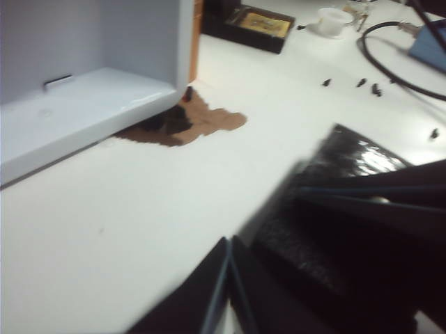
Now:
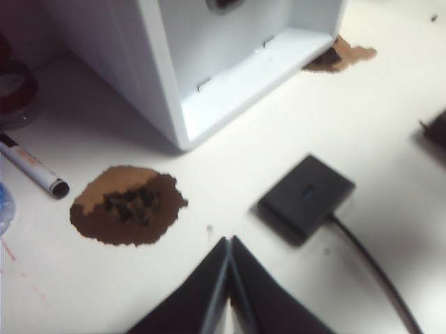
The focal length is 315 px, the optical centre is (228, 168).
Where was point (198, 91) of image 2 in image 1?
out of view
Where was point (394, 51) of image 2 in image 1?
[272, 120]
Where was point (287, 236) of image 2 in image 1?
out of view
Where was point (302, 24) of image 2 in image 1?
[128, 64]
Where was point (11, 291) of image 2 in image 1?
out of view
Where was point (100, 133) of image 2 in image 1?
out of view
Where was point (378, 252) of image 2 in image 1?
out of view
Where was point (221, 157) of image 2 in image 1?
out of view
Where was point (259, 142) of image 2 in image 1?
out of view
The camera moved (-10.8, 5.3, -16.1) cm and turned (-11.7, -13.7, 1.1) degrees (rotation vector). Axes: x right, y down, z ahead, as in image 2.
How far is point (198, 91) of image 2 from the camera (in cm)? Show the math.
Same point in image 1: out of view, so can't triangulate
Depth: about 33.3 cm
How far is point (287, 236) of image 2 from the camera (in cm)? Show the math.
Same point in image 1: out of view, so can't triangulate
Depth: about 25.5 cm
